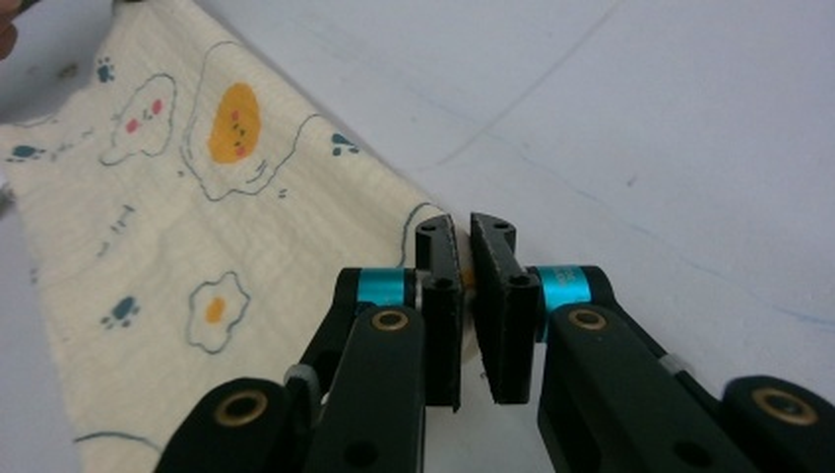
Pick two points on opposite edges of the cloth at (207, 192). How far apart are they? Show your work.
True span ≈ 14.7 cm
Opposite edges: (53, 355), (300, 95)
Span in pixels = √((300 - 53)² + (355 - 95)²) = 359 px
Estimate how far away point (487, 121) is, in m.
0.16
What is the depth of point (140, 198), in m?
0.22
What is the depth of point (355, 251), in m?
0.15
